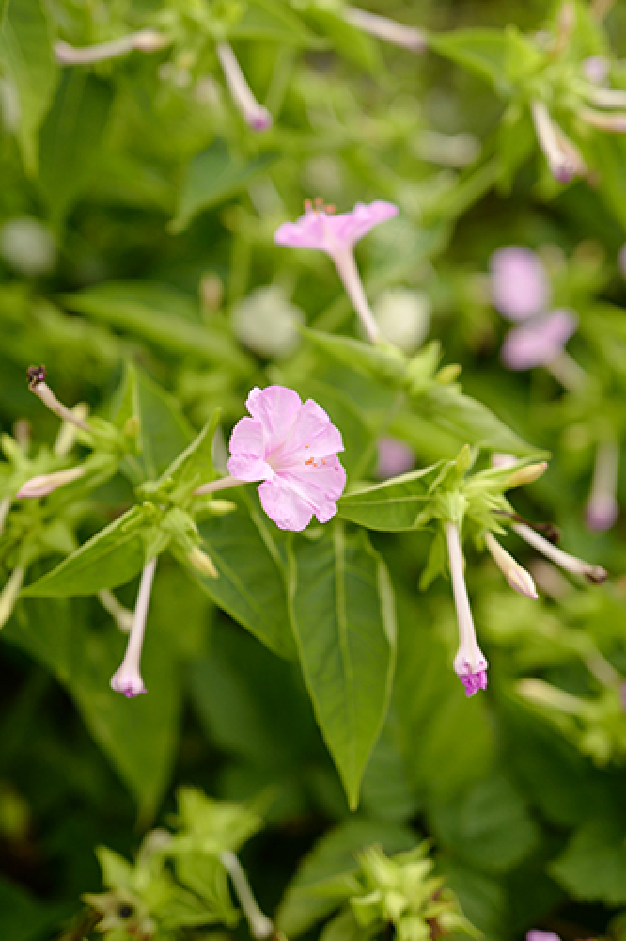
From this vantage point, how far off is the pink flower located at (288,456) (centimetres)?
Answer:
21.1 centimeters
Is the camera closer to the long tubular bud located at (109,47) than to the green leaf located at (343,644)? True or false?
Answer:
false
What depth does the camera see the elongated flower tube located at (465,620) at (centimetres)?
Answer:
21.0 centimeters
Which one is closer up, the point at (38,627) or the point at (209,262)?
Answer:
the point at (38,627)
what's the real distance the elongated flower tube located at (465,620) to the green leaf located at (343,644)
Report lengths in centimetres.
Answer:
3.1 centimeters
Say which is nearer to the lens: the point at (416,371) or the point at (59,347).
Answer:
the point at (416,371)
